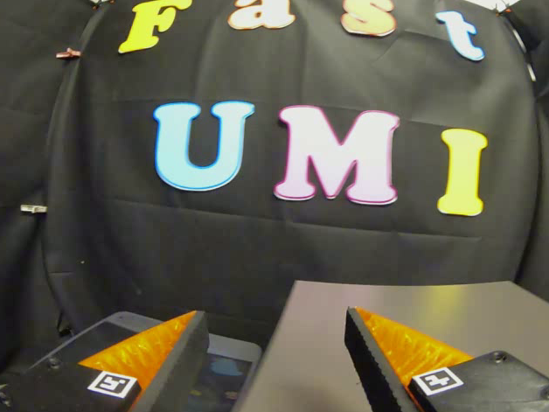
Q: From the camera, how far is the spot at pixel (266, 91) in meters?
A: 0.820 metres
Q: How far off is the spot at pixel (164, 303) from whoever took this picture in meters?
A: 0.874 metres
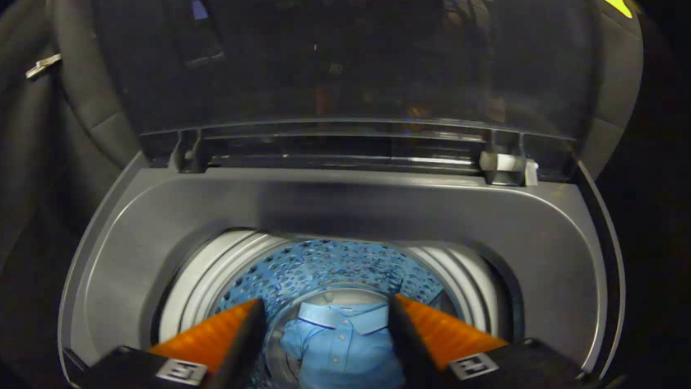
Q: From the camera, how far is the spot at pixel (489, 76) in meters?
A: 0.129 metres
Q: How far off is the tub @ (534, 235) from whoever took this picture in meters?
A: 0.151 metres
